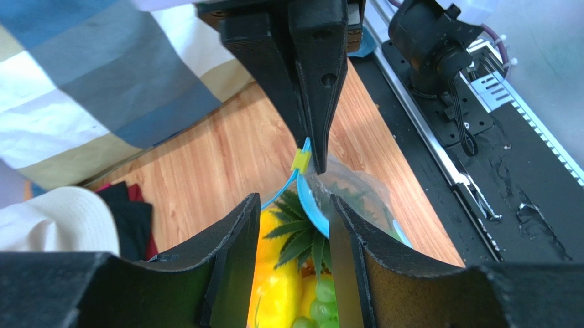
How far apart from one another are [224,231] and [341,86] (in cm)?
10.6

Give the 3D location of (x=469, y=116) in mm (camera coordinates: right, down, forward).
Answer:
(233, -67, 396)

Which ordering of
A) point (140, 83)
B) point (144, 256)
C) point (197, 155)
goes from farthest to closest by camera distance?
point (197, 155), point (144, 256), point (140, 83)

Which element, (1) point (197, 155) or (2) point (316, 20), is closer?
(2) point (316, 20)

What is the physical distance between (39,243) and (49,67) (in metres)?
0.234

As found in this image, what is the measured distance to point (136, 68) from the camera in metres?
0.387

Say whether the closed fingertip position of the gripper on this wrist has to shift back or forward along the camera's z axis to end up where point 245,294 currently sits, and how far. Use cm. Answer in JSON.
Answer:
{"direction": "back", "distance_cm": 4.6}

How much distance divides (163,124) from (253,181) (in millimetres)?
173

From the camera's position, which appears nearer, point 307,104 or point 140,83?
point 307,104

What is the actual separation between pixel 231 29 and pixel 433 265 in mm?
112

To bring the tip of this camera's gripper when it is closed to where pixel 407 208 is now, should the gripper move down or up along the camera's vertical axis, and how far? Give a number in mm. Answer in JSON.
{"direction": "down", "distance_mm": 36}

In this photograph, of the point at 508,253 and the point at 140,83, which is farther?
the point at 140,83

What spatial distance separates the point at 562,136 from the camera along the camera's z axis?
362 mm

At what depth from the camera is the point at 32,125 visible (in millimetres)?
419

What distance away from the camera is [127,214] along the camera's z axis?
47.8 cm

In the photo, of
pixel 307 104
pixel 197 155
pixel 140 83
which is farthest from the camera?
pixel 197 155

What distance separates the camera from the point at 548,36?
408mm

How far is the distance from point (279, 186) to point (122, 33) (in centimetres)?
28.3

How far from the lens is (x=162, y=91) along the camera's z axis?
1.388 feet

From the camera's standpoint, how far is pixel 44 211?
44.0 cm

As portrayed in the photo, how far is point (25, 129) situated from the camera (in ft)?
1.382

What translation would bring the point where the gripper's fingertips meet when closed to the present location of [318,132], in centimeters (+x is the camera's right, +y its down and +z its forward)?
(1.4, -4.0, 3.1)

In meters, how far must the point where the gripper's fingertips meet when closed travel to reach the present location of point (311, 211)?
0.034

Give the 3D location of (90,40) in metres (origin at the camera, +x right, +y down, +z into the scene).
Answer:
(-0.252, -0.155, 0.359)

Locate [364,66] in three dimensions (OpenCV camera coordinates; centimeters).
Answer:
(11.3, -16.5, 48.7)

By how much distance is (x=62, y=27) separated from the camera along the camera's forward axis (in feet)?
1.144

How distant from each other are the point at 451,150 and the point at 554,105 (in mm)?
136
